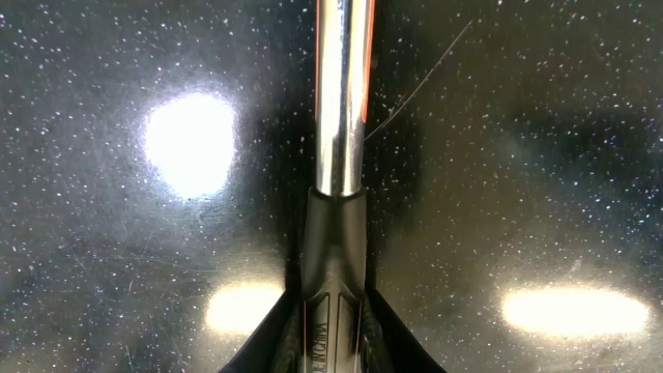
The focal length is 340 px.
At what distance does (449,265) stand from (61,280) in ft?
0.346

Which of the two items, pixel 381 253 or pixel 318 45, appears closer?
pixel 318 45

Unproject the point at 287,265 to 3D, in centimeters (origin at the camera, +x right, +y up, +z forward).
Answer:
(-1.1, -2.0, 9.1)

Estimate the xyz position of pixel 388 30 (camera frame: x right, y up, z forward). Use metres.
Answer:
(0.012, 0.032, 0.069)

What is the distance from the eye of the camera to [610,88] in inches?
2.91

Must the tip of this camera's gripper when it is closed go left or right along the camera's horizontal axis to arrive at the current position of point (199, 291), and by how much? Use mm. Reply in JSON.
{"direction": "left", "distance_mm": 36}

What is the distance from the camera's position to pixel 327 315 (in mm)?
85

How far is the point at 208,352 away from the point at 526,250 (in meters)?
0.097

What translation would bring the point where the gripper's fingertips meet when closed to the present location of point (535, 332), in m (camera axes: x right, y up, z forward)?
(0.062, -0.013, 0.002)

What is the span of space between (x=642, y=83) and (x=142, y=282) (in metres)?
0.130

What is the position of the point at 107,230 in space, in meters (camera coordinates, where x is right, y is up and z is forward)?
(-0.057, -0.010, 0.086)

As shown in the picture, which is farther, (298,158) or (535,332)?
(535,332)

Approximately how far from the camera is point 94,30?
0.222 ft

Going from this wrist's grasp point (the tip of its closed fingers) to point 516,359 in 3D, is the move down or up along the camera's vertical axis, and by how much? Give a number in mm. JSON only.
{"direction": "down", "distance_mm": 23}

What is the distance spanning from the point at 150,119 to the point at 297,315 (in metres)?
0.056

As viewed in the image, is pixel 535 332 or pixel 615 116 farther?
pixel 535 332

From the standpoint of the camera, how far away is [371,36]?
6.8 cm

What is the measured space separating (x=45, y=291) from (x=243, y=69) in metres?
0.084

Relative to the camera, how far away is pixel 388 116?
0.076 m

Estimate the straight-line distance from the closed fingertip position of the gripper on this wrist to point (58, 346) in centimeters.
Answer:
8.4

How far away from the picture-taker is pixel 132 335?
100mm

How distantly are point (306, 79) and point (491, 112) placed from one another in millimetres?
42

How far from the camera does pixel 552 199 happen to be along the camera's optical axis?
8.4 cm

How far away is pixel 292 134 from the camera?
7.7 centimetres

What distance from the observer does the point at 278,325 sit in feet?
0.239
